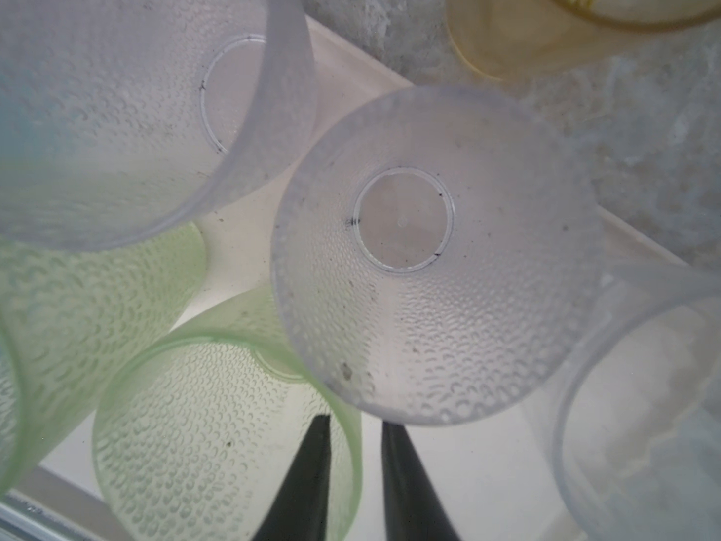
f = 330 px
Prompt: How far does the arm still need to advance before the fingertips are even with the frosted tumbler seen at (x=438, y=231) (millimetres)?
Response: ~75 millimetres

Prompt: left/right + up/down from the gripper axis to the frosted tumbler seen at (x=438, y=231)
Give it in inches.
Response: 1.5 inches right, 1.0 inches up

